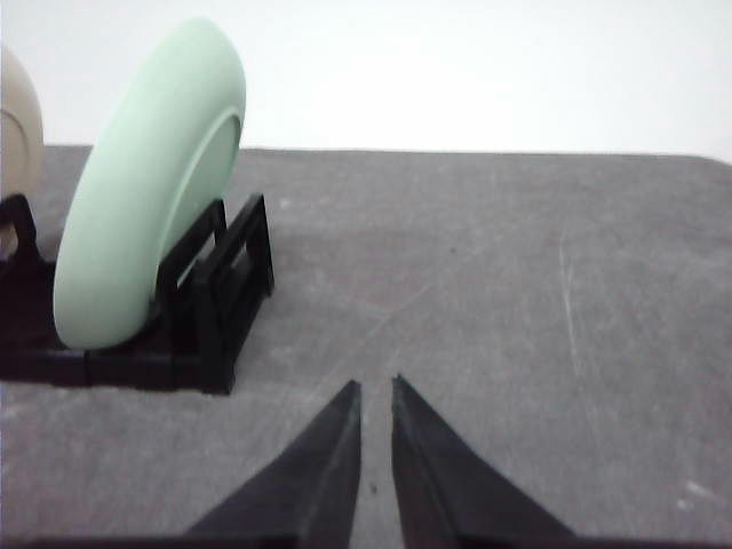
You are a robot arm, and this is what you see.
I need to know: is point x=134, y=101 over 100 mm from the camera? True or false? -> true
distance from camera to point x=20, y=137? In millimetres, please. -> ~343 mm
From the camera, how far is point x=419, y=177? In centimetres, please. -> ~61.6 cm
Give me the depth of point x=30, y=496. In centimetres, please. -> ~24.3 cm
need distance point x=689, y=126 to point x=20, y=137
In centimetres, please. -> ~74.1 cm
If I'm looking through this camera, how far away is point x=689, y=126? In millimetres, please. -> ~685 mm
